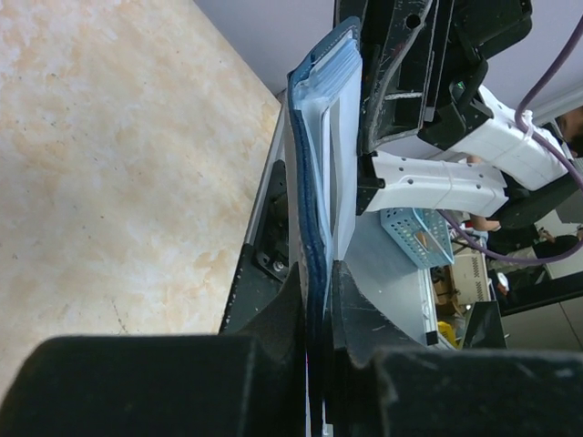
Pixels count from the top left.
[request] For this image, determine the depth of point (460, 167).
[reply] ~50.0 centimetres
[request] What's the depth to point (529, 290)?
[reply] ~386.1 centimetres
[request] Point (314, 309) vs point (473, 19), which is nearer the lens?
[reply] point (314, 309)
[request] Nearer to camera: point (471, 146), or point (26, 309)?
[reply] point (26, 309)
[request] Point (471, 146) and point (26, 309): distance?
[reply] ~40.7 centimetres
